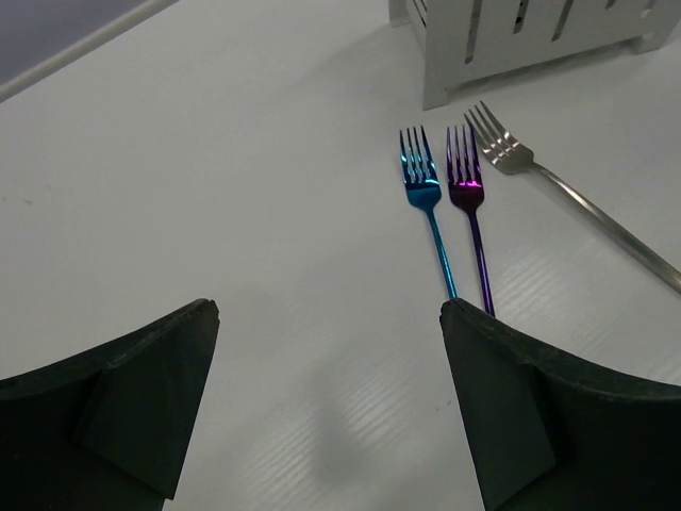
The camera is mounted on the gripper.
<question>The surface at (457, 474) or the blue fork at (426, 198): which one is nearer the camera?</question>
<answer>the surface at (457, 474)</answer>
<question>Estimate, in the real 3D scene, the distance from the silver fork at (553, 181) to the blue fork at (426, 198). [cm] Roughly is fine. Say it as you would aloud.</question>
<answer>nine centimetres</answer>
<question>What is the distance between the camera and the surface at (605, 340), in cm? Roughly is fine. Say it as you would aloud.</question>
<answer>twenty-four centimetres</answer>
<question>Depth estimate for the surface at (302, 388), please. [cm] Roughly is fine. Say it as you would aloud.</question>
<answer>twenty-five centimetres</answer>
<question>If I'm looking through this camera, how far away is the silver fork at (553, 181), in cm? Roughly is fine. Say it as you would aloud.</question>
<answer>twenty-nine centimetres</answer>
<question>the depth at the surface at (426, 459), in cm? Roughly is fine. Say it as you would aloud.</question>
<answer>twenty-three centimetres</answer>
